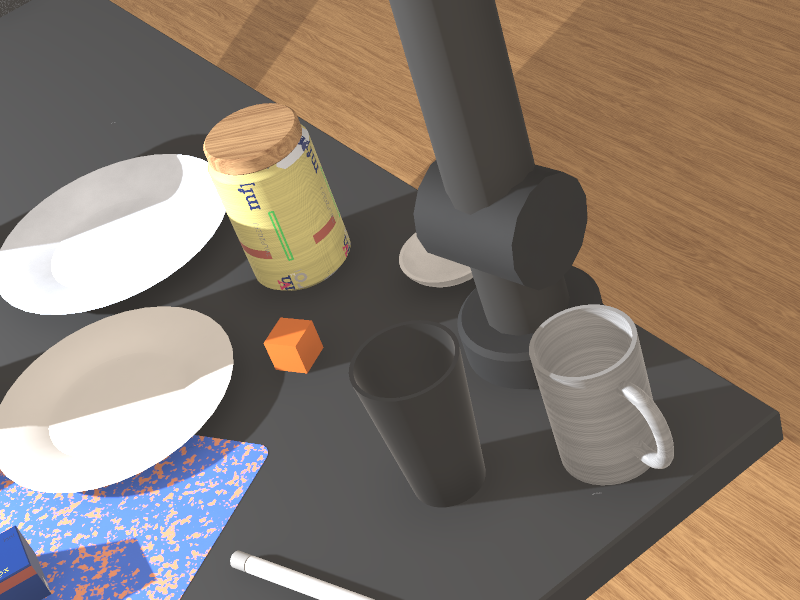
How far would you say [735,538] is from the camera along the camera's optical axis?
1886mm

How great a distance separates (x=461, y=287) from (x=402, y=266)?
1.94 inches

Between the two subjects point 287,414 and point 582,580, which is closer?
point 582,580

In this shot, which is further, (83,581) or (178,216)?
(178,216)

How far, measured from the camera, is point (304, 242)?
1.108m

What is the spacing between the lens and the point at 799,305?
2182mm

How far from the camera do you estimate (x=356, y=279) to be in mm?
1131

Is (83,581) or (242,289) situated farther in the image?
(242,289)

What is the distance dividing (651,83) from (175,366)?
1847mm

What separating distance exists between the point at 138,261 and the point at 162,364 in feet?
0.502

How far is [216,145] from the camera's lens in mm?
1083

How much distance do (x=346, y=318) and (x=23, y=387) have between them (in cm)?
26.8

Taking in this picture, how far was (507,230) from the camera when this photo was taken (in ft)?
2.922

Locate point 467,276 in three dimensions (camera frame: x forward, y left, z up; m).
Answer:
(1.067, -0.051, 0.018)

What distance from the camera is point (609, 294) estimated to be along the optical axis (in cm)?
232.5

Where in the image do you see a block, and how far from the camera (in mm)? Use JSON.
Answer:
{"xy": [293, 345], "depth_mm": 1044}

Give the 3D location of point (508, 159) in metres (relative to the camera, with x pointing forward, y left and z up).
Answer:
(0.885, -0.069, 0.089)

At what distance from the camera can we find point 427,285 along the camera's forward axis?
3.537 ft
